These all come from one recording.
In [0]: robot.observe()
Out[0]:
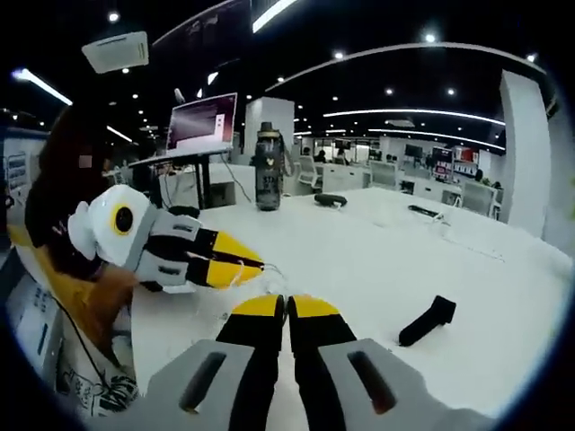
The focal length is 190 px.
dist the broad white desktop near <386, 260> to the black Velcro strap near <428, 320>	16.8 cm
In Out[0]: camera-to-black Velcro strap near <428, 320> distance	11.7 cm
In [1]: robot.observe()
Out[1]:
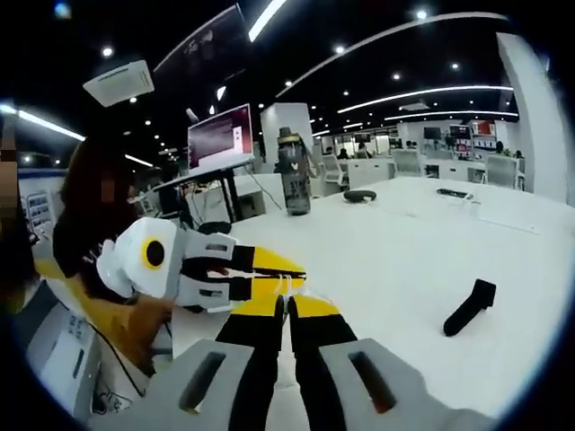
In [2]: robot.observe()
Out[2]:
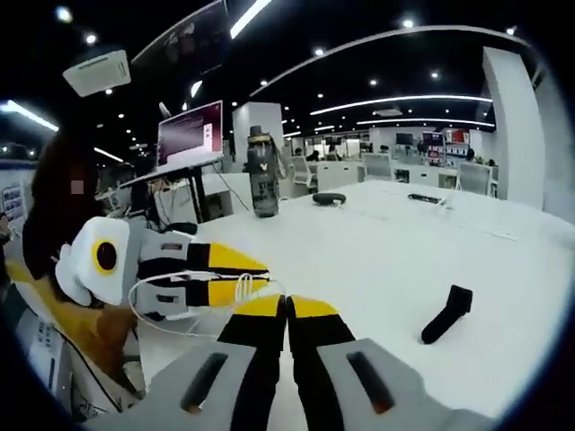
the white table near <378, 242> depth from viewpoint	31.5 cm
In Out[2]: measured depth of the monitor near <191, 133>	67.4 cm
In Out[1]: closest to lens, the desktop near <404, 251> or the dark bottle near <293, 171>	the desktop
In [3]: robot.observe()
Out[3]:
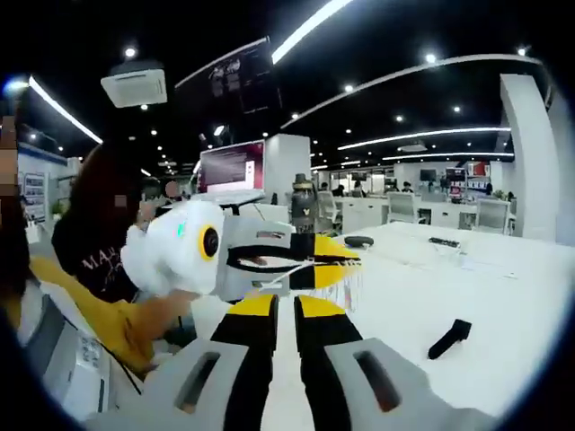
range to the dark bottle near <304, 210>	55.0 cm
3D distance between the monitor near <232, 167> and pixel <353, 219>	260.4 cm
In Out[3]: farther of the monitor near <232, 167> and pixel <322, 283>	the monitor near <232, 167>
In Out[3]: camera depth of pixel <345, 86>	267.0 cm
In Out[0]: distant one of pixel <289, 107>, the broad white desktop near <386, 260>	pixel <289, 107>
